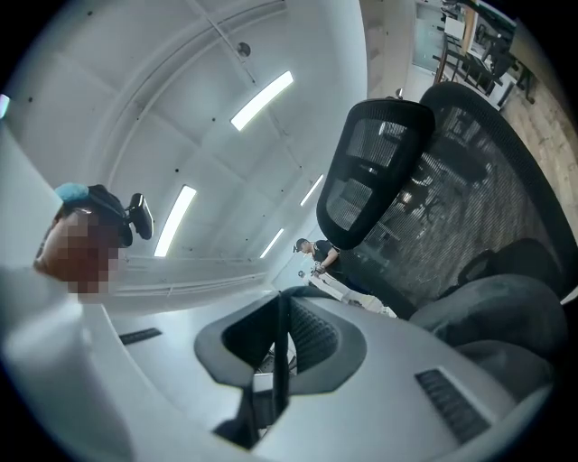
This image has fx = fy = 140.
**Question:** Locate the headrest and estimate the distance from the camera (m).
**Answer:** (375, 167), 0.25 m

